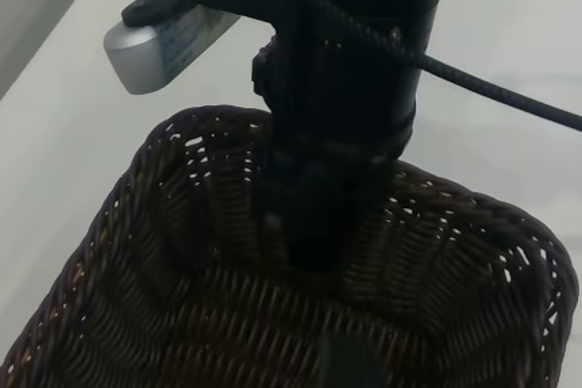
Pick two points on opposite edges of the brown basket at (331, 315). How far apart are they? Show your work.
Physical span ≈ 26.1 cm
Opposite edges: (35, 314), (570, 317)
Span in the image = √((570 − 35)² + (317 − 314)²) = 535 px
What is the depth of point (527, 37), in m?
0.614
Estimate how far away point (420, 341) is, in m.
0.492
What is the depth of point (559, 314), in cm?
38.4
